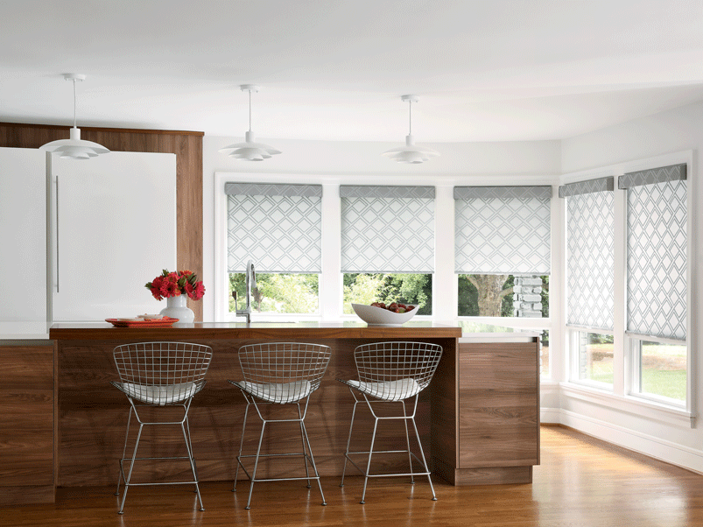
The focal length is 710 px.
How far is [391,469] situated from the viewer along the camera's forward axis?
459 cm

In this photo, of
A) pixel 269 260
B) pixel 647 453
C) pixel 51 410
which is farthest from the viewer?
pixel 269 260

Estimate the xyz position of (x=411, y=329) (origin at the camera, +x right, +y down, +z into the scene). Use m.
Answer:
(0.36, 0.39, 4.21)

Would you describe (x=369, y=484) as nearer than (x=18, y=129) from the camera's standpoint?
Yes

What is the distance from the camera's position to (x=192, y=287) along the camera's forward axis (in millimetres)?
4586

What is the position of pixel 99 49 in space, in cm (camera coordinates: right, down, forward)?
(-139, -118, 395)

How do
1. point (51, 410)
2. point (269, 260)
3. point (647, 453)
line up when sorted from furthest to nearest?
1. point (269, 260)
2. point (647, 453)
3. point (51, 410)

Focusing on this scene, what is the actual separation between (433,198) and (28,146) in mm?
3603

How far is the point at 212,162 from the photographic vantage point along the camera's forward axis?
260 inches

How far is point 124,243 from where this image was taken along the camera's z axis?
5953 mm

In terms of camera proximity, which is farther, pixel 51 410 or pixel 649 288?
pixel 649 288

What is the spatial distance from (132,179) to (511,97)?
10.4ft

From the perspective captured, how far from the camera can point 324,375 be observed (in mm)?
4493

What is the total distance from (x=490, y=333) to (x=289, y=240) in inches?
111

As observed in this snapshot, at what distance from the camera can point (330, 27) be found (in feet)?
11.7

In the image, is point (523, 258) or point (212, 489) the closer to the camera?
point (212, 489)

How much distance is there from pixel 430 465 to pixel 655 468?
1.66 metres

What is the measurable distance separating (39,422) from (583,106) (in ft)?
13.9

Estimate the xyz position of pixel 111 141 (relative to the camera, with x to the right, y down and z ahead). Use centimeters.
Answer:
(-207, -105, 616)

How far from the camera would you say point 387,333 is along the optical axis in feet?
13.7

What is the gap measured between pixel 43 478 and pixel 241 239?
123 inches

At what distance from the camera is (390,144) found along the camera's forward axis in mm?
6818

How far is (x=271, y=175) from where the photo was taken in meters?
6.68
